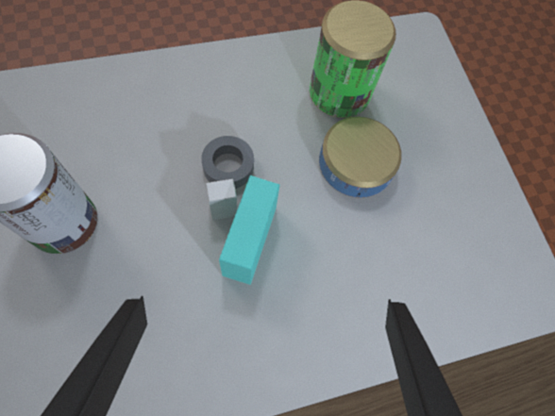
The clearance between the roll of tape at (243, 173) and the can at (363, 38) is 3.9 inches.
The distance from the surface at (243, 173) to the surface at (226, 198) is 2.1 inches.
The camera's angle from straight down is 22°.
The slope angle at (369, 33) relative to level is 0°.
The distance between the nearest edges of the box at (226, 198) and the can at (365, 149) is 3.9 inches.
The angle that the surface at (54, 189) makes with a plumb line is 0°.
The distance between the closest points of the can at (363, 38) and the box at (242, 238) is 5.1 inches.
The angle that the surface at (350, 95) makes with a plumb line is 0°.
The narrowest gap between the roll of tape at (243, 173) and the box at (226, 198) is 0.4 inches.
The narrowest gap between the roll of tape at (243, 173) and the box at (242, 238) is 0.7 inches.
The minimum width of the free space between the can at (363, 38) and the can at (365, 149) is 0.6 inches.
